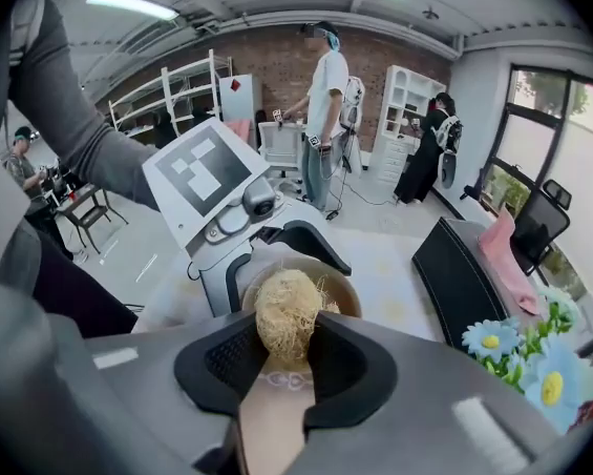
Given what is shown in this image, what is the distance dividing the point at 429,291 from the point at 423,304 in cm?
2.5

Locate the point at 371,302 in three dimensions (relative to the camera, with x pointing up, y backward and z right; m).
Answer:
(-0.094, -0.210, 0.108)

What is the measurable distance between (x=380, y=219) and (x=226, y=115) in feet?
8.885

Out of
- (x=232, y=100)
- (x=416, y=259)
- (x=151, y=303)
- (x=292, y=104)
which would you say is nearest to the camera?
(x=151, y=303)

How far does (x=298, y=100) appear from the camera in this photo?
7.279ft

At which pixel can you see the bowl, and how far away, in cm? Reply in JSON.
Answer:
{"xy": [337, 285], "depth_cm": 16.7}

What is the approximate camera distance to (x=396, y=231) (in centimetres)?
160.0

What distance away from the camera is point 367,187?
2.257 m

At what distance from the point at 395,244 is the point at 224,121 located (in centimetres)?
290.4

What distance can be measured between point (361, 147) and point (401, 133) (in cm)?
75.7

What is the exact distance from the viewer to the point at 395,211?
185.6 centimetres

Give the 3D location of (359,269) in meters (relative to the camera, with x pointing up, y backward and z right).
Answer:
(-0.053, -0.250, 0.104)

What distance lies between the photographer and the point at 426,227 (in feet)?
5.512

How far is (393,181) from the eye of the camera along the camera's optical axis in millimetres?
2339

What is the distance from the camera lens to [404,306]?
0.202 metres

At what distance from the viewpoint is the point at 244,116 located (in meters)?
1.998

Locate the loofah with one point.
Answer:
[287,310]

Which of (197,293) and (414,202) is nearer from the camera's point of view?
(197,293)

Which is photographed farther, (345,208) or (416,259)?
(345,208)
